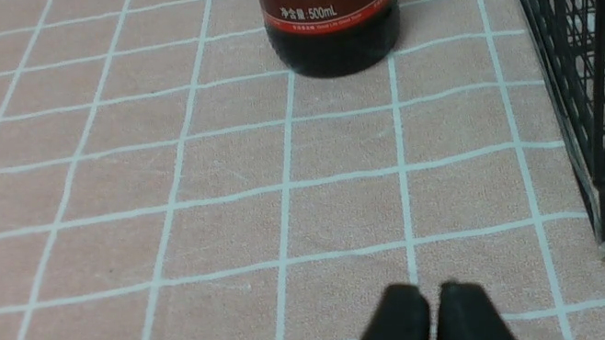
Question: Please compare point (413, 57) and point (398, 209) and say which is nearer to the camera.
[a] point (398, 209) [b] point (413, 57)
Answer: a

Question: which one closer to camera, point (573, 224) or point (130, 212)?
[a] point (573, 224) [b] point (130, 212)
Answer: a

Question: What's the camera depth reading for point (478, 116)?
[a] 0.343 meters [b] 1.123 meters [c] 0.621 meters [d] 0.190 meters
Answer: a

